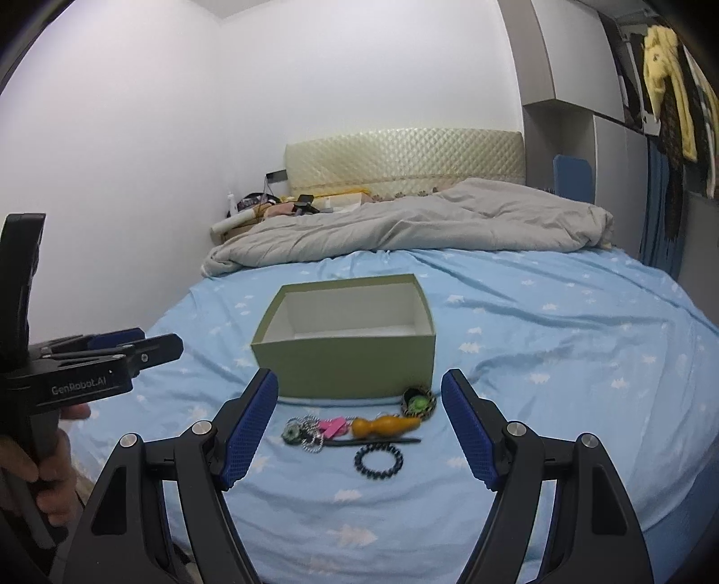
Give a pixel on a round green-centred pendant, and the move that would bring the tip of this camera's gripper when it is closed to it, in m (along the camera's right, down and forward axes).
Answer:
[419,403], offset (0.083, 0.103, 0.220)

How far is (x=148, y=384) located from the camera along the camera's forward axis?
0.422 meters

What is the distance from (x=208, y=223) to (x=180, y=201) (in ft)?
1.025

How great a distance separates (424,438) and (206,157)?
1936 mm

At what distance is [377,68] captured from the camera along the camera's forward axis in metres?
1.473

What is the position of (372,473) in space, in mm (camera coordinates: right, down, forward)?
(17, 192, 264)

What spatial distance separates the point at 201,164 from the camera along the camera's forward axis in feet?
4.636

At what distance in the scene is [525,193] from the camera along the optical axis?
1030 millimetres

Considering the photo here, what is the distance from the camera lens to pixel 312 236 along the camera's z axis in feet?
2.995

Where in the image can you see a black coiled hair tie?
(379, 461)

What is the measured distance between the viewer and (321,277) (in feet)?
2.559

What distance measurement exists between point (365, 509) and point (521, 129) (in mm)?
2335

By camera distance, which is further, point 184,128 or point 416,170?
point 416,170

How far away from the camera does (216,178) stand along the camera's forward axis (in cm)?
160.9

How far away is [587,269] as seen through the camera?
24.30 inches

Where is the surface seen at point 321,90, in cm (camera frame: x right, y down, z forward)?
(-25.8, -153.3, 158.2)

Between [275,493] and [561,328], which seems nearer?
[275,493]

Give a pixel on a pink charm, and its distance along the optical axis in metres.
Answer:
(334,426), 0.326 metres

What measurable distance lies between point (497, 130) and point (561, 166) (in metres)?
0.563

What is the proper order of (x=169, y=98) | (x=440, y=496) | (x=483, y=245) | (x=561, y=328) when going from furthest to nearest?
(x=169, y=98) > (x=483, y=245) > (x=561, y=328) > (x=440, y=496)
